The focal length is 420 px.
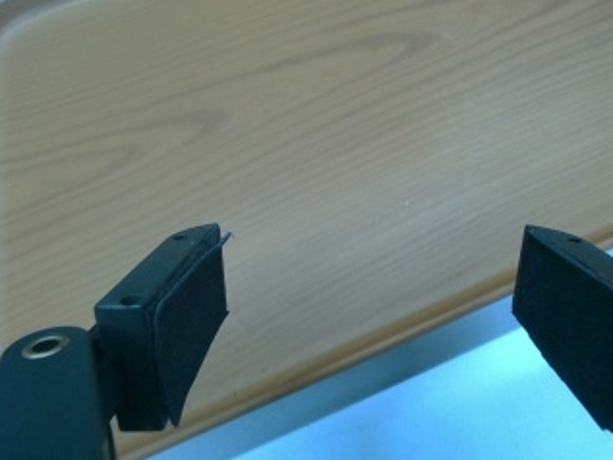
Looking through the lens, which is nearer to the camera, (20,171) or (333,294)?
(333,294)

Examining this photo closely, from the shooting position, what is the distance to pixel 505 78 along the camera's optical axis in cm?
17.1

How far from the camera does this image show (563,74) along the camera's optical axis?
167 mm

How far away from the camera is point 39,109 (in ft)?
0.702

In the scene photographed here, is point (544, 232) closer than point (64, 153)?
Yes

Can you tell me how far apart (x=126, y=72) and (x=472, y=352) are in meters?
0.204

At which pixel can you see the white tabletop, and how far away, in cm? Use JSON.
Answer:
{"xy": [461, 404], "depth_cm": 12.2}

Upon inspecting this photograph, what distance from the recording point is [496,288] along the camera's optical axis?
0.132 meters

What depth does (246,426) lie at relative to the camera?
126mm

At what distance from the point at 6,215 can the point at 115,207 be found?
0.165ft

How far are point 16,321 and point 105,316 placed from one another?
120mm

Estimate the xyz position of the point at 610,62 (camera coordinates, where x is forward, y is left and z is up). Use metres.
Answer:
(0.166, -0.126, 0.069)

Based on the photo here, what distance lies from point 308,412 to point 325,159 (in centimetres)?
9.4

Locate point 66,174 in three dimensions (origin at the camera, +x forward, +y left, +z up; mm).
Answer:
(190, 106, 24)

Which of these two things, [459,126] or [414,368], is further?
[459,126]

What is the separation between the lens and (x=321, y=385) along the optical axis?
125 mm

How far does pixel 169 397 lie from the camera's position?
0.072m

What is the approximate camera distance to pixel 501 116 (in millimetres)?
162
